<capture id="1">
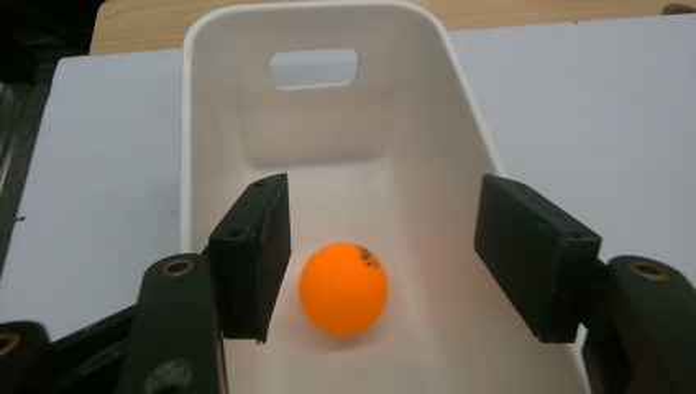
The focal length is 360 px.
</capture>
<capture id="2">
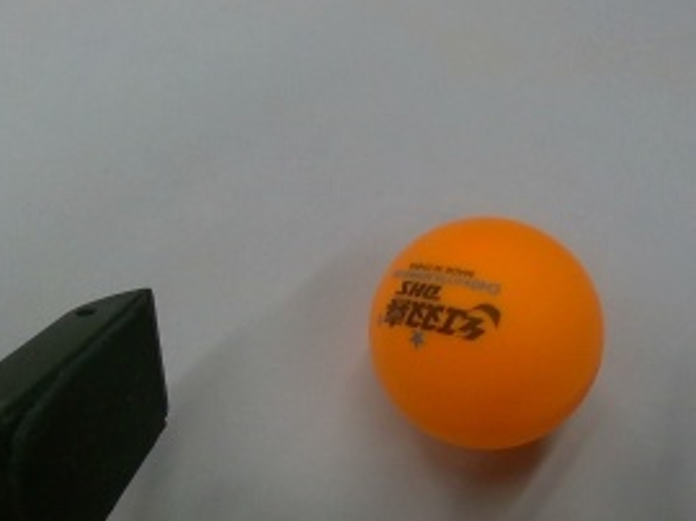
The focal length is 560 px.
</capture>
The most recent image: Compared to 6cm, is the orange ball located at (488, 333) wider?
No
